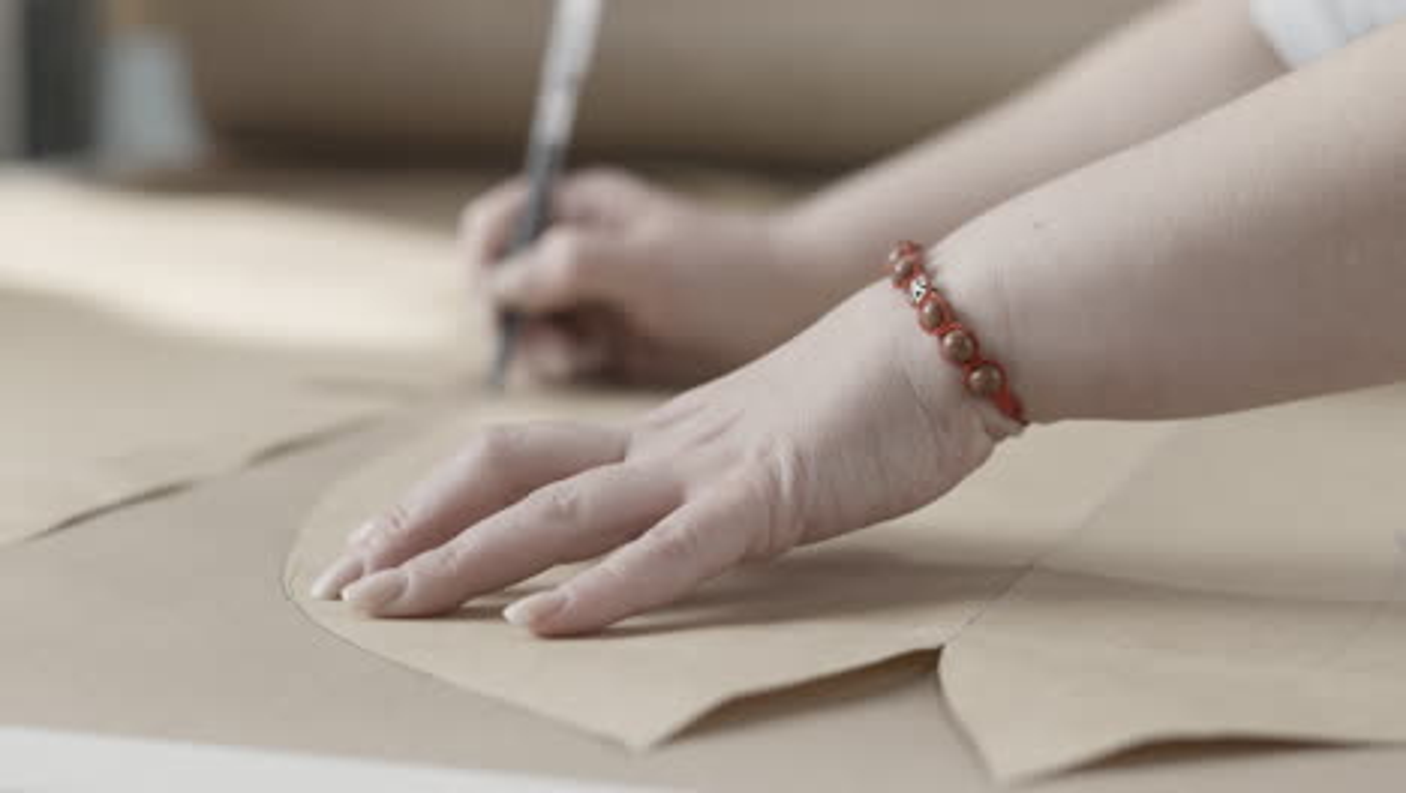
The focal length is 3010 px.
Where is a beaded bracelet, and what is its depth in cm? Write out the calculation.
Pixel: (950, 331)
Edge pixels: (893, 247), (1016, 422)
Apparent span = √((1016 − 893)² + (422 − 247)²) = 214 px
Physical span ≈ 5.6 cm
Depth = focal length × physical span / apparent span = 3010 × 5.6 / 214 = 78.8 cm
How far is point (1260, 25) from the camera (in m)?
1.012
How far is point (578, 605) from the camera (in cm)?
76.0
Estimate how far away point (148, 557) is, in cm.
83.1
